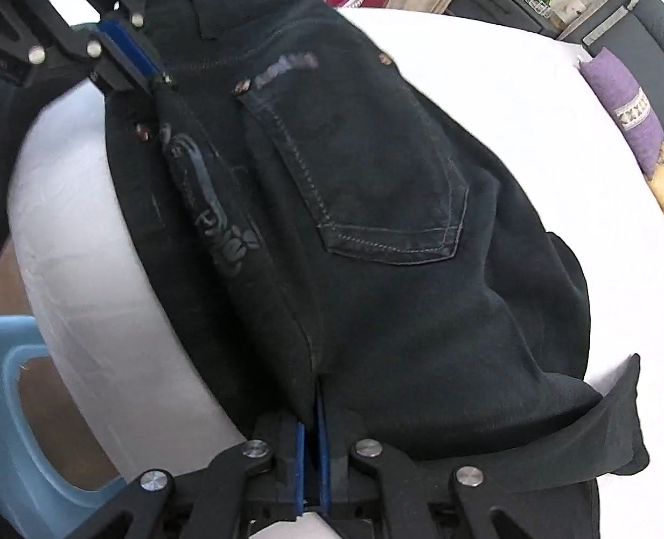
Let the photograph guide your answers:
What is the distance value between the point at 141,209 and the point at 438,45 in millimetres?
378

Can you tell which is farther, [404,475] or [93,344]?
[93,344]

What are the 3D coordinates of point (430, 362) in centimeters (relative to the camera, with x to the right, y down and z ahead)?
(4.7, 4.3, 14.7)

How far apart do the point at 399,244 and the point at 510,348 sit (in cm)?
8.1

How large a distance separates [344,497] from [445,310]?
10.7 centimetres

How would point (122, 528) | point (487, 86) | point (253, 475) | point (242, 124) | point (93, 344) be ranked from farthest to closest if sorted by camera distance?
point (487, 86) → point (242, 124) → point (93, 344) → point (253, 475) → point (122, 528)

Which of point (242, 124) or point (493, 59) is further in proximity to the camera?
point (493, 59)

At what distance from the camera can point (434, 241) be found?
161 millimetres

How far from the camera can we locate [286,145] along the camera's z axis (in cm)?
15.7

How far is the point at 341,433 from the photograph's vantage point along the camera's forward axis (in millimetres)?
87

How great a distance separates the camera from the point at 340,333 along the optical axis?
0.146m

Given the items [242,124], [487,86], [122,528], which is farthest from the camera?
[487,86]

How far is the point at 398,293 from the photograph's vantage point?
0.153 m

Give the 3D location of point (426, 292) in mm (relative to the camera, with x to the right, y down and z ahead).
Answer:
(45, 10, 154)

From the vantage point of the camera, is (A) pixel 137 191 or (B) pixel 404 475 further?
(A) pixel 137 191

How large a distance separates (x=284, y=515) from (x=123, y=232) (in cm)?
13.5

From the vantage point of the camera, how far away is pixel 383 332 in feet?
0.489

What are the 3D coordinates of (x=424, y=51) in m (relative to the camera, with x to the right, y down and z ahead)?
(0.108, -0.247, 0.306)

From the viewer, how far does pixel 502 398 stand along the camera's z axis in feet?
0.473

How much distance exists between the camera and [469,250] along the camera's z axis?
6.50 inches

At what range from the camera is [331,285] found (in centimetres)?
14.8

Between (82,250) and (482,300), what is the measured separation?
199 mm
